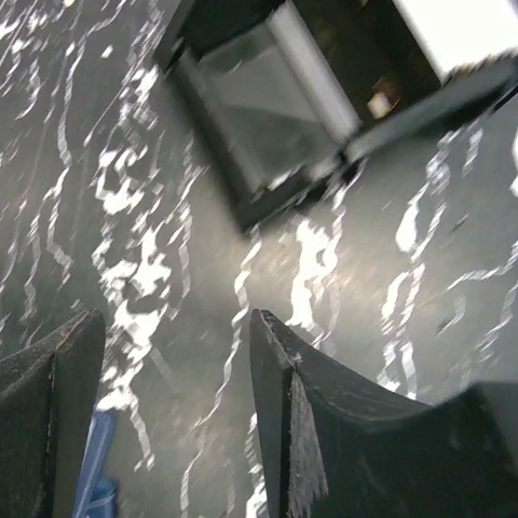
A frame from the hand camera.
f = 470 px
Prompt: If someone crossed the pale grey card at (258, 104) over to the gripper's opposite side, would it move left or right as seen by the camera?
Response: Left.

Prompt: Is the left half of the image free of the white card at (468, 28)?
Response: Yes.

Prompt: Looking at this photo, which side of the pale grey card at (258, 104) holds the white card at (468, 28), right or left?
Response: Right.

